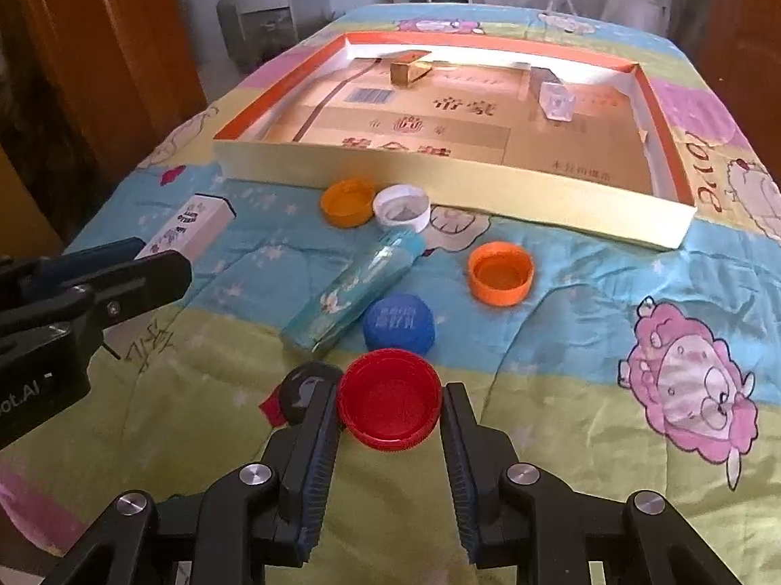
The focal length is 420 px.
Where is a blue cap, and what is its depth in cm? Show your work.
Location: (399, 323)
Opposite edges: (361, 318), (435, 327)
Apparent span = sqrt((435 - 361)^2 + (327 - 318)^2) = 75 px
Physical span: about 3.1 cm
Depth = focal length * physical span / apparent span = 420 * 3.1 / 75 = 17.4 cm
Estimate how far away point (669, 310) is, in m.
0.174
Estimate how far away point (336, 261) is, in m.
0.215
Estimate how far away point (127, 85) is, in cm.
28.2
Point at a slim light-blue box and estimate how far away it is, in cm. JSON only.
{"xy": [357, 292], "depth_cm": 18.7}
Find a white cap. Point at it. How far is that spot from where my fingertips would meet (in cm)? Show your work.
Where the fingertips would meet: pixel (397, 401), depth: about 12.9 cm
White cap: pixel (401, 209), depth: about 22.4 cm
Ahead = object depth - fingertip depth = 22.4 - 12.9 = 9.5 cm
Right of the fingertips: about 0.3 cm
Down from the fingertips: about -7.8 cm
Straight-line distance = sqrt(ahead^2 + right^2 + down^2) = sqrt(9.5^2 + 0.3^2 + (-7.8)^2) = 12.3 cm
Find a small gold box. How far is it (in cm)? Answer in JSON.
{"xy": [410, 72], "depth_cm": 34.8}
